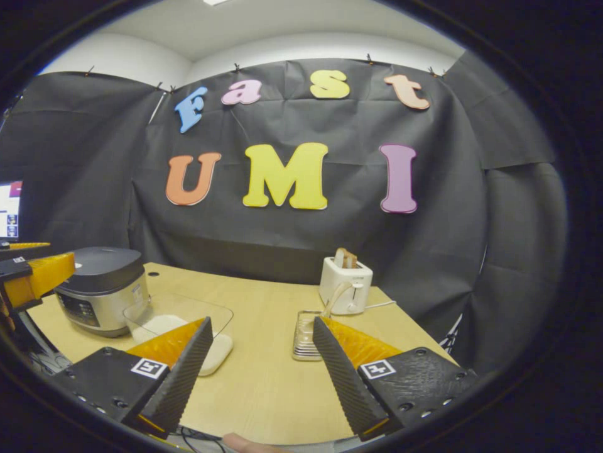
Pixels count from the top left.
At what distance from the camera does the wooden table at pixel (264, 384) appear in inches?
10 in
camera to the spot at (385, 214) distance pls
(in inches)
30 in
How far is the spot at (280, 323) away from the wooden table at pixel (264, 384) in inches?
10 in
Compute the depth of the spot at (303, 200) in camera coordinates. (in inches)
32 in
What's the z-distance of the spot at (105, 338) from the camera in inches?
8 in
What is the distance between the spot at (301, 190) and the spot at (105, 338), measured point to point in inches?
33 in
